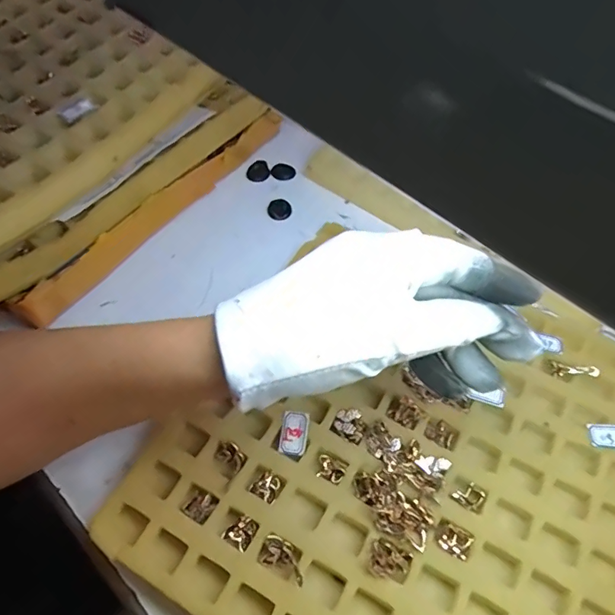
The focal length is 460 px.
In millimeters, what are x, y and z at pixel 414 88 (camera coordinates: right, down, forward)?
(132, -270, 568)

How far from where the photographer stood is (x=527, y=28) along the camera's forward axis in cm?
54.7

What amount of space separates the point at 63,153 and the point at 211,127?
0.108 metres

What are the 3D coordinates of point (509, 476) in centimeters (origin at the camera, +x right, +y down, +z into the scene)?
(11.5, 9.6, 26.1)

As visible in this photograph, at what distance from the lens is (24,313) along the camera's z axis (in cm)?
27.7

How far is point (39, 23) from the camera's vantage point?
0.358m

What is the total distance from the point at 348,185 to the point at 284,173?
0.057m

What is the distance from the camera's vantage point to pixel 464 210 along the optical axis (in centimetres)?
71.4

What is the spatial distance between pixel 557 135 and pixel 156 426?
0.654m

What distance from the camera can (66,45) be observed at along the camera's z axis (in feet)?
1.136

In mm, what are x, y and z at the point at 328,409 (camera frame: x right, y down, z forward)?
(13, 61, 274)

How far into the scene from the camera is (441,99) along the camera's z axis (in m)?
0.587

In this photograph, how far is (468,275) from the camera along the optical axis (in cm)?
19.1

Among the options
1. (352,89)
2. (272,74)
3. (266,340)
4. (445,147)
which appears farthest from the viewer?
(445,147)

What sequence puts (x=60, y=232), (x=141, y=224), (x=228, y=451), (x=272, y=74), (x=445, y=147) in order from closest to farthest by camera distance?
(x=228, y=451) < (x=60, y=232) < (x=141, y=224) < (x=272, y=74) < (x=445, y=147)

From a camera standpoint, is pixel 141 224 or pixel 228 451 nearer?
pixel 228 451

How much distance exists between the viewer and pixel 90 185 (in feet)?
0.966

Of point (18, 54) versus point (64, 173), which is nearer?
point (64, 173)

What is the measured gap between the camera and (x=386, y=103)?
0.569m

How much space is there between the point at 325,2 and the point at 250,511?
45.6cm

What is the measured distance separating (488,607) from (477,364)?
12.0 centimetres

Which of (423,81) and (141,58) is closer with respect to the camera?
(141,58)

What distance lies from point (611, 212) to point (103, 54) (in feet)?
2.303
